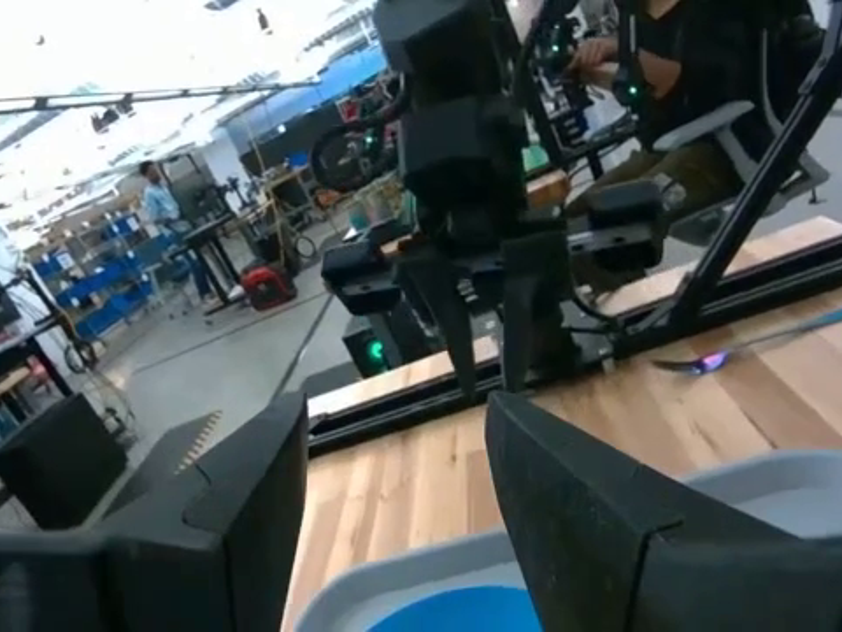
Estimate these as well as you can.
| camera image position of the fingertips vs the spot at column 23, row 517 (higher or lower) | higher |
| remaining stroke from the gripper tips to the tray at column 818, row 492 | 23.2 cm |
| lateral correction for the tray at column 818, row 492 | right |
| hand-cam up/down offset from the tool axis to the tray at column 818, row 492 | down 19.0 cm |
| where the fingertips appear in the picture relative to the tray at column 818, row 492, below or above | above |
